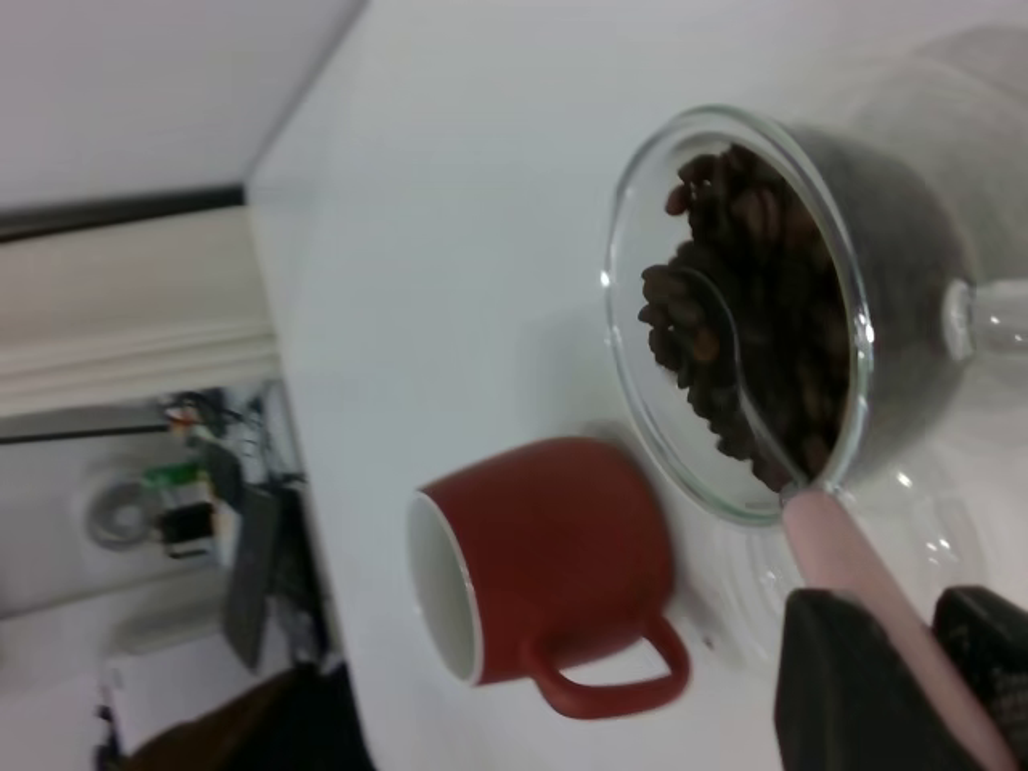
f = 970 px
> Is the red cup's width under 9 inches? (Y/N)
Y
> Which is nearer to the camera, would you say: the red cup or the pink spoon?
The pink spoon, I think.
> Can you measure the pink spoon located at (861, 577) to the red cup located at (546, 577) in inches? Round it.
Close to 9 inches.
